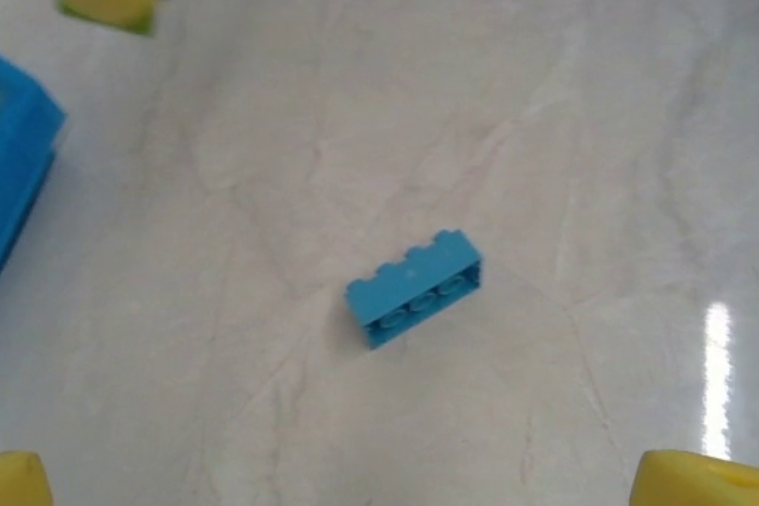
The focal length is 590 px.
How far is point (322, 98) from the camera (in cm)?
37.3
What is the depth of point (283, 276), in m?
0.316
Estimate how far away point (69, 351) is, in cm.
31.9
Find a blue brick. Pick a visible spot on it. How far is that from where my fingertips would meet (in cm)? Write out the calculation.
Where the fingertips would meet: at (340, 483), depth ≈ 9.3 cm
Blue brick: at (408, 290), depth ≈ 26.4 cm
Ahead = object depth - fingertip depth = 26.4 - 9.3 = 17.1 cm
Right of the fingertips ≈ 3.2 cm
Down from the fingertips ≈ -2.2 cm
Straight-line distance = sqrt(ahead^2 + right^2 + down^2) = sqrt(17.1^2 + 3.2^2 + (-2.2)^2) = 17.5 cm
